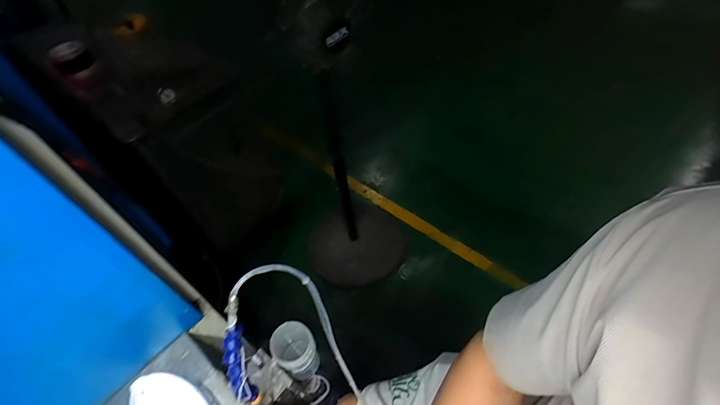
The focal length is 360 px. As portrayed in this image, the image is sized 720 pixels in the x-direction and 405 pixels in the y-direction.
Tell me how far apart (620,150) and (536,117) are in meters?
0.451

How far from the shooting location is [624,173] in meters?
1.471

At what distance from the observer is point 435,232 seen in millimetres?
1603

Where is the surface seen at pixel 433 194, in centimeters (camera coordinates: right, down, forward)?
(37.8, -4.2, 186.6)

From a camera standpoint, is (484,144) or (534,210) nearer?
(484,144)

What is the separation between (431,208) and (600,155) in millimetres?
807

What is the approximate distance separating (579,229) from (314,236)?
119.8 centimetres

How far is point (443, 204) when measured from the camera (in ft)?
6.173

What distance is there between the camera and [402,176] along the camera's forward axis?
188.1 centimetres

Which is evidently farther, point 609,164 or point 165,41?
point 609,164

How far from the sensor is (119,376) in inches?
22.64

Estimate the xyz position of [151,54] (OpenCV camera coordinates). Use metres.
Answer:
(-0.696, -0.493, 1.219)

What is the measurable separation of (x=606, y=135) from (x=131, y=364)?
1516 mm

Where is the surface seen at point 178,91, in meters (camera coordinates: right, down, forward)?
(-0.650, -0.396, 1.305)

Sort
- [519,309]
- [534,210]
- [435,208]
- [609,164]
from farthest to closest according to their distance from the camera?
[435,208], [534,210], [609,164], [519,309]

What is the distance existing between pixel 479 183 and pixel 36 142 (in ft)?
5.121

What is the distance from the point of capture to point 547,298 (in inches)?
11.24

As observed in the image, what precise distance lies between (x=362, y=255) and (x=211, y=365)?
44.91 inches

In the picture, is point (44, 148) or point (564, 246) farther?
point (564, 246)

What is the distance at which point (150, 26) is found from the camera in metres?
1.170

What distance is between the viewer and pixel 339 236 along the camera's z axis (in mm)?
1672

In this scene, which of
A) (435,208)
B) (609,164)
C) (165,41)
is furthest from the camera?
(435,208)

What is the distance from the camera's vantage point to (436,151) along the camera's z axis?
1602 millimetres
